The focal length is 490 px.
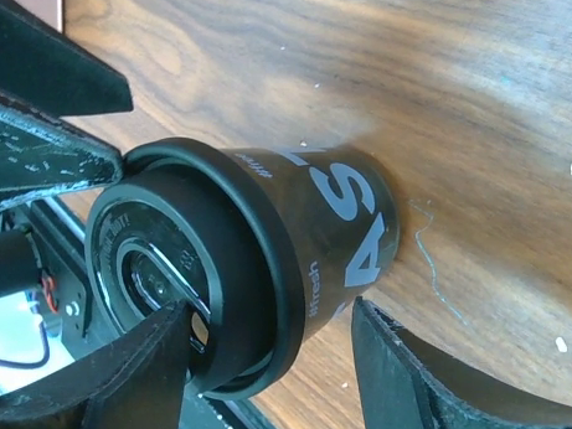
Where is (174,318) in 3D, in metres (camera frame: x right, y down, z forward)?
(-0.029, 0.027, 0.125)

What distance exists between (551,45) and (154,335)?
0.15 m

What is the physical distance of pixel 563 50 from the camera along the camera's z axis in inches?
6.35

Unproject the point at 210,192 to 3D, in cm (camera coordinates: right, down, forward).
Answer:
(-2.2, -0.6, 14.0)

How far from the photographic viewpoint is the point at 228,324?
13.0 centimetres

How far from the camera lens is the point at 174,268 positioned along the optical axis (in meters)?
0.14

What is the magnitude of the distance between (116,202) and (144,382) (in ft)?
0.24

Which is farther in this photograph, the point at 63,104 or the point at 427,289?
the point at 427,289

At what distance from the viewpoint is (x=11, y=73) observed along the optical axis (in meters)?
0.17

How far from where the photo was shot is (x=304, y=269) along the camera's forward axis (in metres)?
0.14

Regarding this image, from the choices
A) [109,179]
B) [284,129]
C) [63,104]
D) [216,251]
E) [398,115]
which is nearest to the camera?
[216,251]

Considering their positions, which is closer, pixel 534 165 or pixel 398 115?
pixel 534 165

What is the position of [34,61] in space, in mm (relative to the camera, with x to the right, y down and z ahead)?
(-85, -52, 166)

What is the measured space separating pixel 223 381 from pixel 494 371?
4.68 inches

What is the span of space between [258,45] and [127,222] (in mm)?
134

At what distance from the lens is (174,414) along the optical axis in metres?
0.12

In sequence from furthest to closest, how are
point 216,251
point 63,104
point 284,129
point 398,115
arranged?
point 284,129
point 398,115
point 63,104
point 216,251

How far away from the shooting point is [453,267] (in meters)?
0.20

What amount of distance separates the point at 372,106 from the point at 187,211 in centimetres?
11.0

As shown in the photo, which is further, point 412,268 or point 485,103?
point 412,268

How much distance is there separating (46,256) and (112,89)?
348 millimetres

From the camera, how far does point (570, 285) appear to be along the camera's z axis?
17.2 centimetres

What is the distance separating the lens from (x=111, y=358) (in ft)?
0.31
